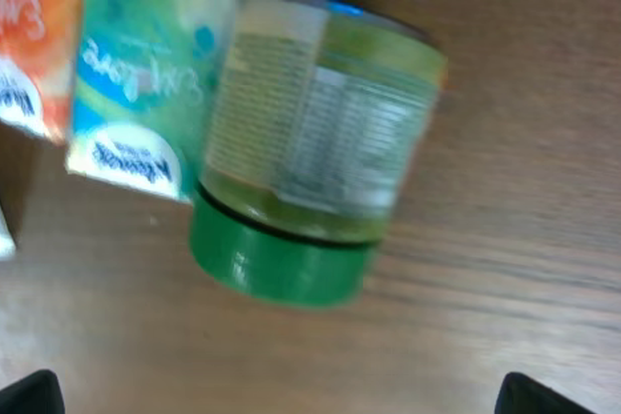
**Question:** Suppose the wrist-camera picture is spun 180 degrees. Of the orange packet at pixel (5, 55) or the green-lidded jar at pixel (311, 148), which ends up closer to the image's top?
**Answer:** the green-lidded jar

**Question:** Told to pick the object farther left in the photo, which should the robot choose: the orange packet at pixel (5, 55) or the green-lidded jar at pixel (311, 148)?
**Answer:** the orange packet

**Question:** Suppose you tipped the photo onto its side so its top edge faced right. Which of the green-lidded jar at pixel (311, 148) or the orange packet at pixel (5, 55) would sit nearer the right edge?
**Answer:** the orange packet

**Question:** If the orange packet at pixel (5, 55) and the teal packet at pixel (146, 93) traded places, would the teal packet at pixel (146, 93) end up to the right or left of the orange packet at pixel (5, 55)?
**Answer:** left

